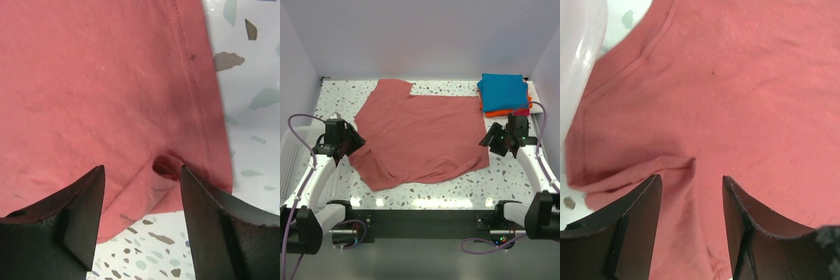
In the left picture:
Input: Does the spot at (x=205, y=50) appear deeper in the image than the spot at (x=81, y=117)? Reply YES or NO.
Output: NO.
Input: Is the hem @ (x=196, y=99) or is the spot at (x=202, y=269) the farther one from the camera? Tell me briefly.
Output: Looks like the hem @ (x=196, y=99).
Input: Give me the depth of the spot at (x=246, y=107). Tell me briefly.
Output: It's roughly 15.4 cm from the lens.
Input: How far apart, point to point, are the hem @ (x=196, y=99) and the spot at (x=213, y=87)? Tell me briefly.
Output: I'd say 1.4 cm.
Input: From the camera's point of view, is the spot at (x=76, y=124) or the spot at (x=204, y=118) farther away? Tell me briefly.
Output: The more distant is the spot at (x=76, y=124).
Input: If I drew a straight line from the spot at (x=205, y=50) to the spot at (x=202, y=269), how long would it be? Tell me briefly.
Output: approx 12.5 cm
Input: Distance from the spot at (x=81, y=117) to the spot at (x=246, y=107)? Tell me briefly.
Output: Approximately 14.4 cm.
